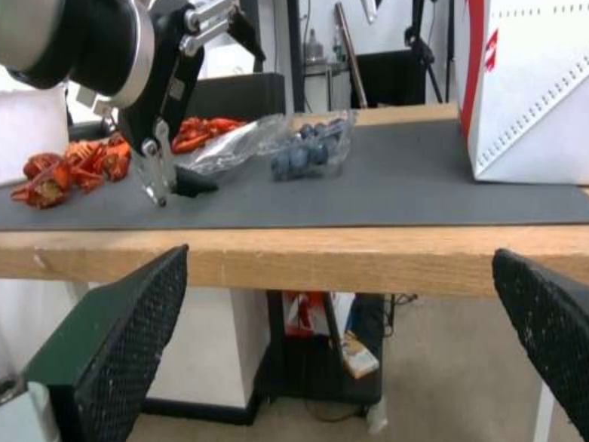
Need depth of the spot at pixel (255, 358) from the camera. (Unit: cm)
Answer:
126.5 cm.
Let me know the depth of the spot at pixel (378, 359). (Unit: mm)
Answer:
1255 mm.
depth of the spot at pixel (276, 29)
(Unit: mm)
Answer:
1276 mm.
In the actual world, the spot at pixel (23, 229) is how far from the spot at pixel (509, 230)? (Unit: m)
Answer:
0.384 m.
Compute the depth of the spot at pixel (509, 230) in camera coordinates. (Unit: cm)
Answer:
22.0 cm.
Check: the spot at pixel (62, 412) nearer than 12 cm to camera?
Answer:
Yes.
